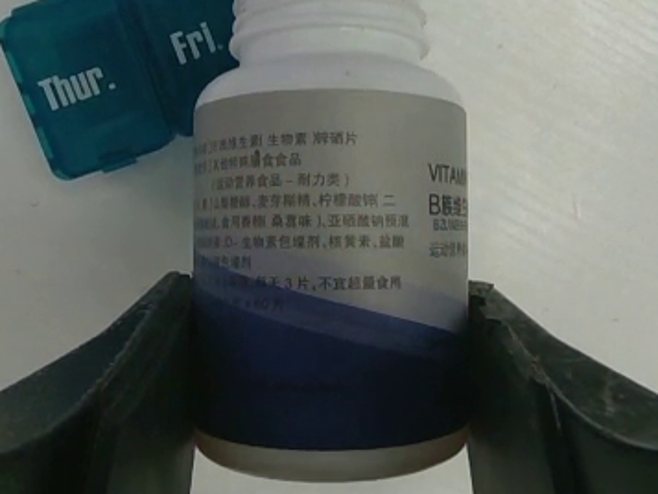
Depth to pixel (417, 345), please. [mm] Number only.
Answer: 114
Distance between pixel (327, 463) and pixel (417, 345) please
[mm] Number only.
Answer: 22
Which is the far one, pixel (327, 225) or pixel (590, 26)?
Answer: pixel (590, 26)
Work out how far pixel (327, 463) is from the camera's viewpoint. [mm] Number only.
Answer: 111
